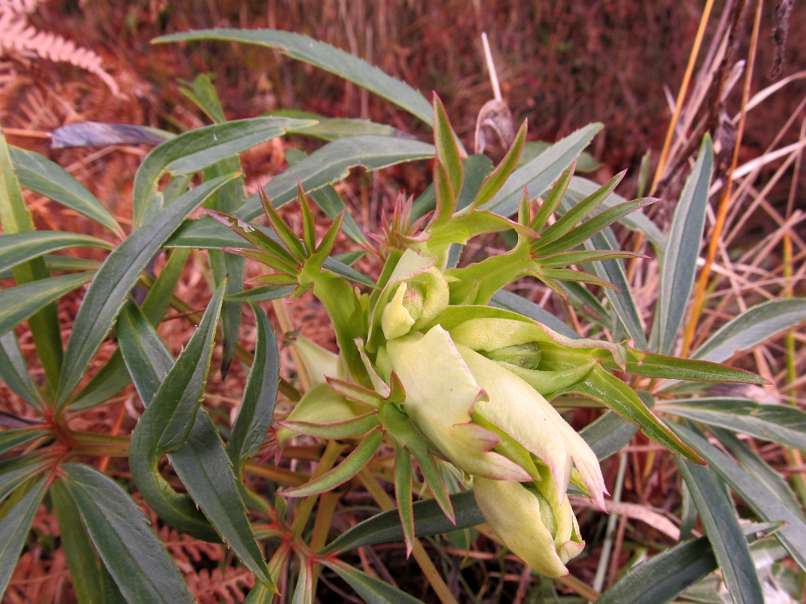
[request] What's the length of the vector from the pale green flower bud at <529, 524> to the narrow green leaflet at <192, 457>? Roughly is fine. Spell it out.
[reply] Ten centimetres.
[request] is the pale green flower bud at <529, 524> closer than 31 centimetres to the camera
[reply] Yes.
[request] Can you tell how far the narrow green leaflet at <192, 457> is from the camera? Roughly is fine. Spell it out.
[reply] Twenty centimetres.
